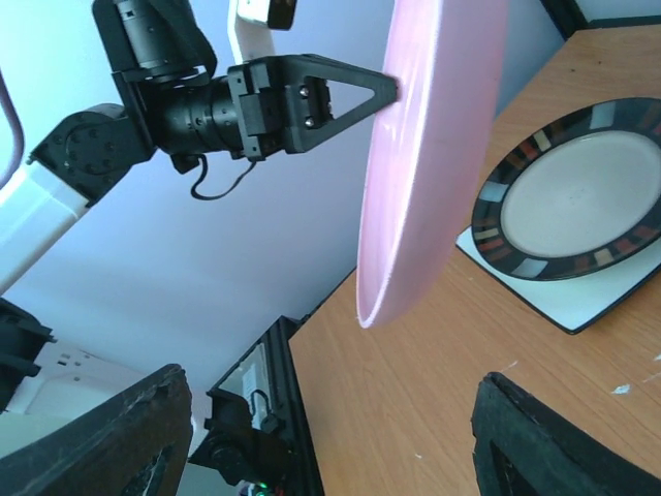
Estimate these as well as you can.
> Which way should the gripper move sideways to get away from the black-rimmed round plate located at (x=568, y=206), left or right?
left
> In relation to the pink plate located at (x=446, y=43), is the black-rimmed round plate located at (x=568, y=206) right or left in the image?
right
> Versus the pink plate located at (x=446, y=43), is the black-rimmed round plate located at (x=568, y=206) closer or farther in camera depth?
farther
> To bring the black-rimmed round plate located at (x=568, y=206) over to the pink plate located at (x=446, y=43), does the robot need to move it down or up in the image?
up
